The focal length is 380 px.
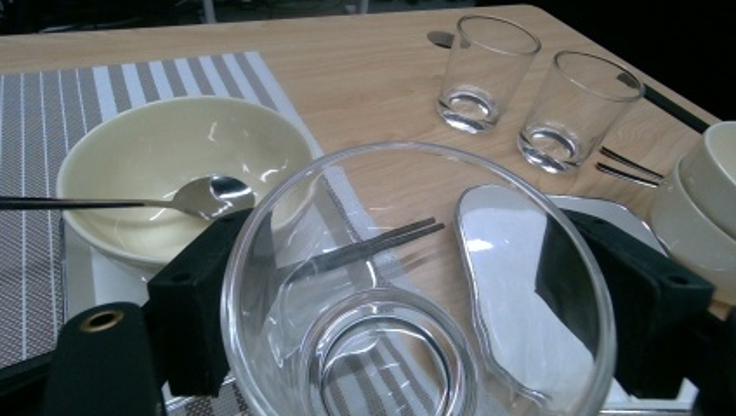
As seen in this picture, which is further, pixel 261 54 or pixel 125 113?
pixel 261 54

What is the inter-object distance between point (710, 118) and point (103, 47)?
2.252ft

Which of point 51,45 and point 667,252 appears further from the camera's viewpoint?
point 51,45

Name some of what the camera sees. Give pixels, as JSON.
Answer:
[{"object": "clear glass bowl", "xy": [417, 295]}]

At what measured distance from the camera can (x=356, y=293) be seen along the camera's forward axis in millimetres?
142

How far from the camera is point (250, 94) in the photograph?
35.0 cm

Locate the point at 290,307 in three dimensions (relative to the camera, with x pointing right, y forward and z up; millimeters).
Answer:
(-24, 117, -30)

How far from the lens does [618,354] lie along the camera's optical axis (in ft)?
0.244

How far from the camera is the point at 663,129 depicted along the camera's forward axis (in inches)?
16.84

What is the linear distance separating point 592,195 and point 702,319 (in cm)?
30.3

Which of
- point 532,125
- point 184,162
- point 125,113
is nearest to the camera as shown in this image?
point 125,113

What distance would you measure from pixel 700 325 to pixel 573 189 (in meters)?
0.296

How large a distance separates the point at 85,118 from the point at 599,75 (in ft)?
1.412

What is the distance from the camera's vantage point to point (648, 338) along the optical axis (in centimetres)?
6.7

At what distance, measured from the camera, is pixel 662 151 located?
0.396 meters

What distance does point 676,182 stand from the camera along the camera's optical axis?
25.5cm

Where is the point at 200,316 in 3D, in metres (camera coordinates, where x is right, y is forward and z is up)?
(-0.030, 0.067, -0.019)

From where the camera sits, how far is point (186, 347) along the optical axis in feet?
0.225
